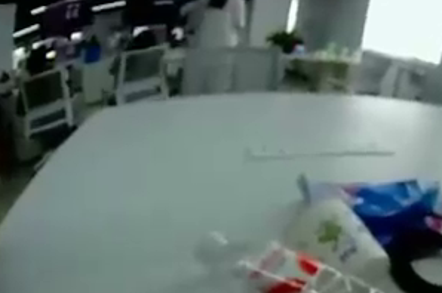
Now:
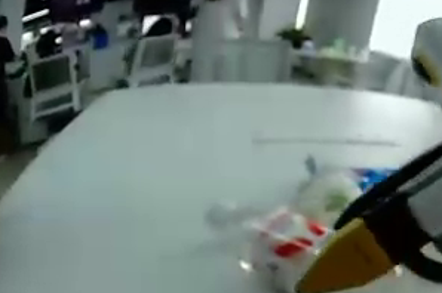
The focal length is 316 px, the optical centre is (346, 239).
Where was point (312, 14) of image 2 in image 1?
[302, 17]
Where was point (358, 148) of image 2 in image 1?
[352, 160]
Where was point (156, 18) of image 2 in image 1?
[143, 29]
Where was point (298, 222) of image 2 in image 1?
[291, 259]
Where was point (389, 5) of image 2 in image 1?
[379, 5]
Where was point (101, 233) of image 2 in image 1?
[93, 269]
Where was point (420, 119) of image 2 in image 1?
[415, 123]
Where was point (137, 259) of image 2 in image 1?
out of view
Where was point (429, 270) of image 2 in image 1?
out of view
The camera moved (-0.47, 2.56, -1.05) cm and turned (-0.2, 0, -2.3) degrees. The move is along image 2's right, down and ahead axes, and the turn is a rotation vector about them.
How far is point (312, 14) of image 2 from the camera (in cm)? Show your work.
In image 1: (302, 17)
Lens distortion: too large to triangulate
Estimated depth ≈ 492.9 cm
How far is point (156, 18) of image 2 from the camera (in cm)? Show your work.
In image 1: (143, 29)
Lens distortion: too large to triangulate
Estimated depth ≈ 206.3 cm
